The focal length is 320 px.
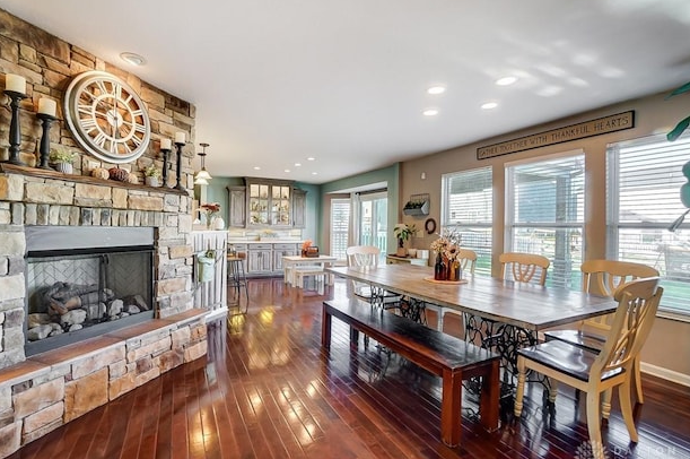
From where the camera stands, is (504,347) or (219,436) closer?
(219,436)

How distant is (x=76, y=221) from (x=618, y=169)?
480 cm

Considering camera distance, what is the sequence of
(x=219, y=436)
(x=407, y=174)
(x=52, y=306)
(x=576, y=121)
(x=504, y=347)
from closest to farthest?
(x=219, y=436) < (x=52, y=306) < (x=504, y=347) < (x=576, y=121) < (x=407, y=174)

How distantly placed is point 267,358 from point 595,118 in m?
4.16

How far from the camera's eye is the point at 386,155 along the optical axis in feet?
18.7

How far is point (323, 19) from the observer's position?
2.00 m

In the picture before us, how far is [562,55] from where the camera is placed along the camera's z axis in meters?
2.39

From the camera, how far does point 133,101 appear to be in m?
2.74

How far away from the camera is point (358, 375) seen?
2.78 metres

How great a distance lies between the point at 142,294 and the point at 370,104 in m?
2.86

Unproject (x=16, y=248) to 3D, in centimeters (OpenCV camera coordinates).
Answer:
(-201, 11, 194)

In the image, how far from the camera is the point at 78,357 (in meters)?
2.08

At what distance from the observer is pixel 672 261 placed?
2.97 meters

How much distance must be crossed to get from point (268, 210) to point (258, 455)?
723 cm

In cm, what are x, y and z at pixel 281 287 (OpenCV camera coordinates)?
(-134, 123, 682)

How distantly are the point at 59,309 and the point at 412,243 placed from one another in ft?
16.2

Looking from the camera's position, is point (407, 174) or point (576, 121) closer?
point (576, 121)

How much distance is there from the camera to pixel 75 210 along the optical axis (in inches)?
88.3

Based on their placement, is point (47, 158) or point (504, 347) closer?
point (47, 158)

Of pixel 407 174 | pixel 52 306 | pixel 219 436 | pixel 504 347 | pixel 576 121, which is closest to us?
pixel 219 436

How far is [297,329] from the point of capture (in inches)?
158

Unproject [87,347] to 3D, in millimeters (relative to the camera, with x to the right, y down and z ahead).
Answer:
(-1794, 821, 2218)

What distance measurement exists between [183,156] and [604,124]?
4.30m
